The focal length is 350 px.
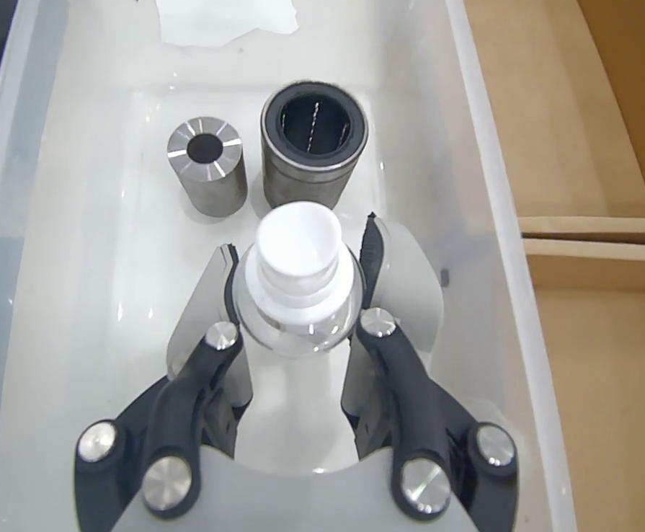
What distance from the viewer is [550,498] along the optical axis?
0.111 meters

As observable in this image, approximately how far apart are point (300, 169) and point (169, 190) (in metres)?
0.107

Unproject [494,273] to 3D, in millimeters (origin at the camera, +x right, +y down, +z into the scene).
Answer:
(66, 3, 134)

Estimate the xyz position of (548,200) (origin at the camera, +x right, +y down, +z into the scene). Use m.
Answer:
(0.163, -0.048, 0.246)

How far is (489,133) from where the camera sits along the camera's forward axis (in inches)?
5.50

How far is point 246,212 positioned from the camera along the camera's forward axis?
0.718 ft

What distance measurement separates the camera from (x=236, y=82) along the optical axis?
229mm

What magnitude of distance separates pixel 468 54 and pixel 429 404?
0.495 feet

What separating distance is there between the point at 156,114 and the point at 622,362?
0.357m

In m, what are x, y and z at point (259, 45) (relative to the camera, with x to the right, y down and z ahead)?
(-0.040, -0.137, 0.202)

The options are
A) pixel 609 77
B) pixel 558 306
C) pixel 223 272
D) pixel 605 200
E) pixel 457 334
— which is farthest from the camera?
pixel 609 77

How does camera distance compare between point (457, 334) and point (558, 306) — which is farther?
point (558, 306)

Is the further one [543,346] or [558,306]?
[558,306]

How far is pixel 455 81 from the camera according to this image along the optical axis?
0.493ft

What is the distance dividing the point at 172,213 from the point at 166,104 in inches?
3.19

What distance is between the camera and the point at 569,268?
0.184 m

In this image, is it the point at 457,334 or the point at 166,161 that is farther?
the point at 166,161

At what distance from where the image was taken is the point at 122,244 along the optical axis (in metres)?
0.204

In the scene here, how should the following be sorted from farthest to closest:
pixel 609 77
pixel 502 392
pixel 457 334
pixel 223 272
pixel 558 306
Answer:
pixel 609 77 > pixel 558 306 > pixel 457 334 > pixel 502 392 > pixel 223 272

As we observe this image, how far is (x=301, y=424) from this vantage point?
0.198m

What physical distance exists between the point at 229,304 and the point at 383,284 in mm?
45

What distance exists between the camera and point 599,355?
0.225 metres

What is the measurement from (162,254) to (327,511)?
0.610ft
